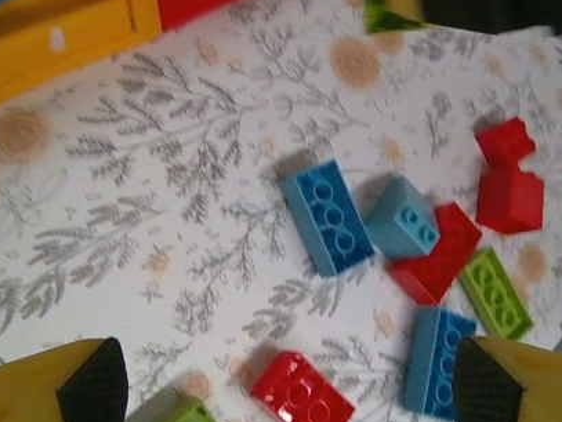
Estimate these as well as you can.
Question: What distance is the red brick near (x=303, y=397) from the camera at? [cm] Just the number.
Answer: 29

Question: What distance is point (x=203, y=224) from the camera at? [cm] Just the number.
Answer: 31

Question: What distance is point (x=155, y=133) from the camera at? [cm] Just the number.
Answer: 30

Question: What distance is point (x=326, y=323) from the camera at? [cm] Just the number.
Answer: 33

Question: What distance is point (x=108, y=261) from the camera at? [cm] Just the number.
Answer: 28

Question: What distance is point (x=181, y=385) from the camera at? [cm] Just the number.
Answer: 29

